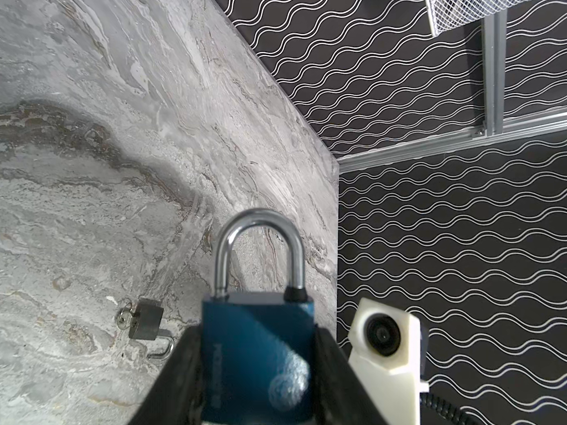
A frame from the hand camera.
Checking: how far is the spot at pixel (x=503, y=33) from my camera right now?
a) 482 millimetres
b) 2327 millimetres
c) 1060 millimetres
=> a)
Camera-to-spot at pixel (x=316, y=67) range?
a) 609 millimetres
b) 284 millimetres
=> a)
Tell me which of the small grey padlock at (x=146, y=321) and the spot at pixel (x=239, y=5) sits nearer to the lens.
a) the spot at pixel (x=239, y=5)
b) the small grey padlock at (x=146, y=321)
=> b)
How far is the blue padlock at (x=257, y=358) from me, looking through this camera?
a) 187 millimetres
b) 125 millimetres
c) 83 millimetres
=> c)
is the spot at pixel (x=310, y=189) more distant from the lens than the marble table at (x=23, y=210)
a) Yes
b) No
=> a)
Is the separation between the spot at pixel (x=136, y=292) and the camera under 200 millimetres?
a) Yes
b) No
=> b)
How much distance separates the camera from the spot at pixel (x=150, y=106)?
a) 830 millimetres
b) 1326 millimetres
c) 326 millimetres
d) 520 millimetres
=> c)
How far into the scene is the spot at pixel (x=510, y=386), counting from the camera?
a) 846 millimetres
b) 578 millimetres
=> b)
